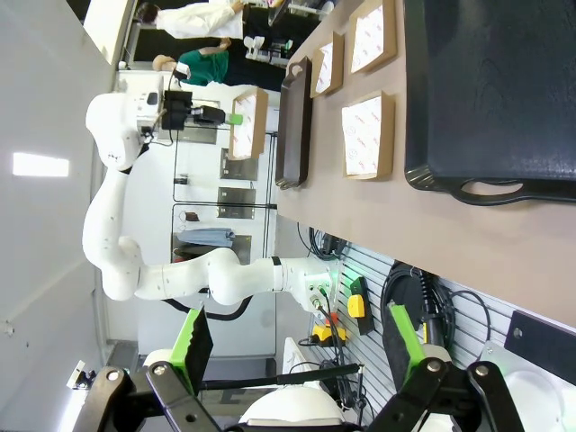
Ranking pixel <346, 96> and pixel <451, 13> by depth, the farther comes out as pixel <346, 96>.
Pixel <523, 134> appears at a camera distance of 26 centimetres.
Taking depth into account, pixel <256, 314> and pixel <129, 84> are 369 centimetres apart.
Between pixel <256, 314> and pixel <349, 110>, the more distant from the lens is pixel <256, 314>.
